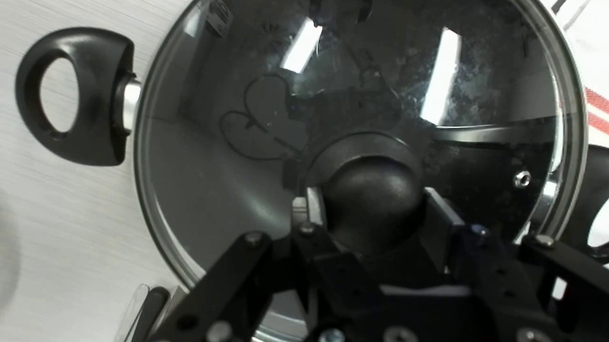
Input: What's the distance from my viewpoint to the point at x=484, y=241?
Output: 0.119 m
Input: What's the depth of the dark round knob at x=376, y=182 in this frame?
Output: 0.148 m
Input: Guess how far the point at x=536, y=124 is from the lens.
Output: 0.191 m
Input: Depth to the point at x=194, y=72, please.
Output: 0.189 m
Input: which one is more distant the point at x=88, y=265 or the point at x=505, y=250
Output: The point at x=88, y=265
